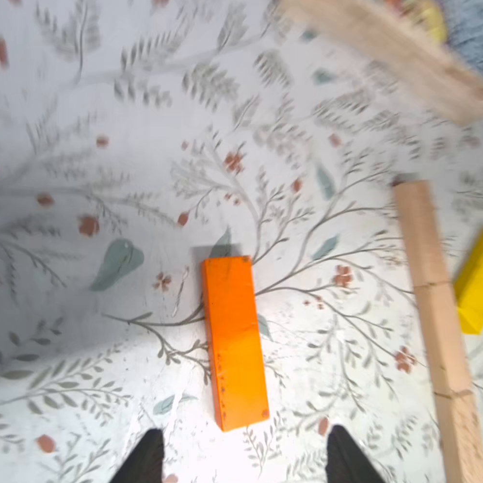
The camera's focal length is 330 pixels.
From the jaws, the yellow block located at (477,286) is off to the right as seen in the photo.
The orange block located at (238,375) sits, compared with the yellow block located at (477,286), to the left in the photo.
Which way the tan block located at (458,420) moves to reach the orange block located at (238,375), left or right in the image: left.
